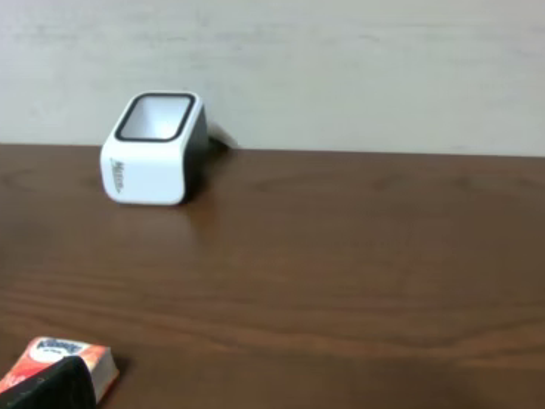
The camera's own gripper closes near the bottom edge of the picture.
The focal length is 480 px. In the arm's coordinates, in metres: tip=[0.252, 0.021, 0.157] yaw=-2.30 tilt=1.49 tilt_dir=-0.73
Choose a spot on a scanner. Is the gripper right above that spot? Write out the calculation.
Scanner: at (152, 148)
Where the gripper would land: below the picture
Error right in the picture: about -0.177 m
Error up in the picture: about 0.382 m
Picture right, in the arm's axes = (cos(yaw), sin(yaw)) = (cos(-2.30), sin(-2.30)) = (-0.666, -0.746)
Picture up, in the arm's axes = (-sin(yaw), cos(yaw)) = (0.746, -0.666)
Move = error right * picture right + error up * picture up = -0.177 * (-0.666, -0.746) + 0.382 * (0.746, -0.666) = (0.403, -0.122) m
Goal = tip + move = (0.252, 0.021) + (0.403, -0.122) = (0.655, -0.101) m
Length of the move = sqrt(0.403^2 + (-0.122)^2) = 0.421 m
Lined up (within 0.02 m)? 0.421 >= 0.02, so no
